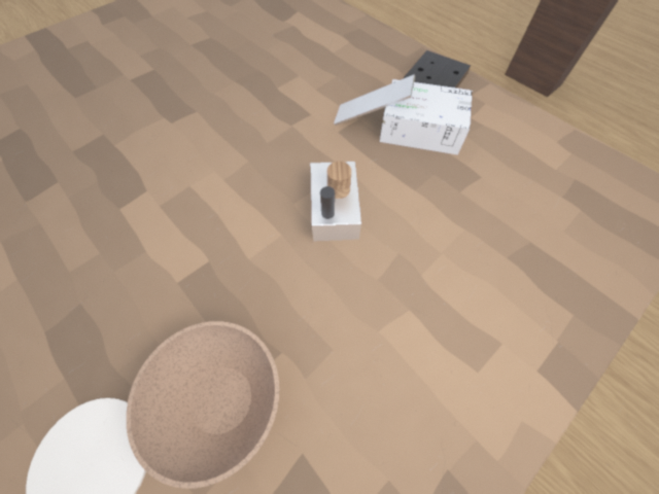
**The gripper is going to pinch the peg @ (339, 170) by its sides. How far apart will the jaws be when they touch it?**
about 3cm

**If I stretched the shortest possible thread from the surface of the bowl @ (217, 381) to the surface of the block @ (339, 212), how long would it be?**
about 13cm

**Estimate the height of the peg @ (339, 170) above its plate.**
about 3cm

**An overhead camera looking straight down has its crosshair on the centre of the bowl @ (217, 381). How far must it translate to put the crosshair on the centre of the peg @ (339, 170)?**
about 25cm

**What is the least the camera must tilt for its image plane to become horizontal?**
about 28°

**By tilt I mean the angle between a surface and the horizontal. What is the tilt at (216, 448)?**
about 48°

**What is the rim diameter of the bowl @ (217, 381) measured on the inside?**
about 12cm

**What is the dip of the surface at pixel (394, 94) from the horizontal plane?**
about 32°

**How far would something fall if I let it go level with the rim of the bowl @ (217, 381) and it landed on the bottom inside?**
about 5cm

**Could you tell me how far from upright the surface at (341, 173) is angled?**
about 89°

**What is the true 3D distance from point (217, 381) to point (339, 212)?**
about 21cm

